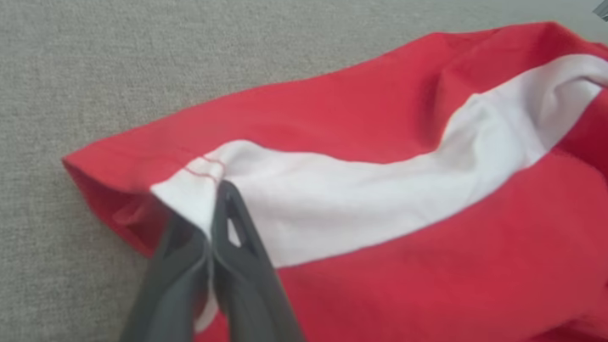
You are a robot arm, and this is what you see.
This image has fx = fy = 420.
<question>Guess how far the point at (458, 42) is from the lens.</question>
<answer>roughly 0.253 metres</answer>
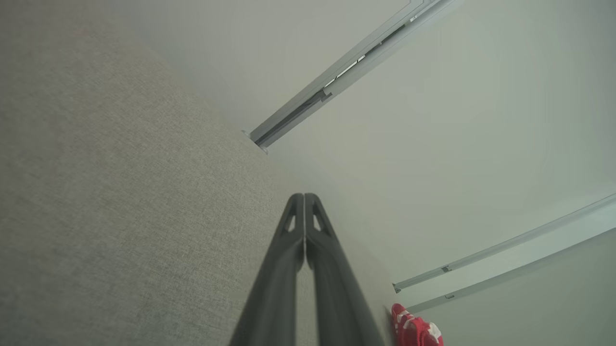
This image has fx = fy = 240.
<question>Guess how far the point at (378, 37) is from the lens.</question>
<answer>roughly 0.583 metres</answer>
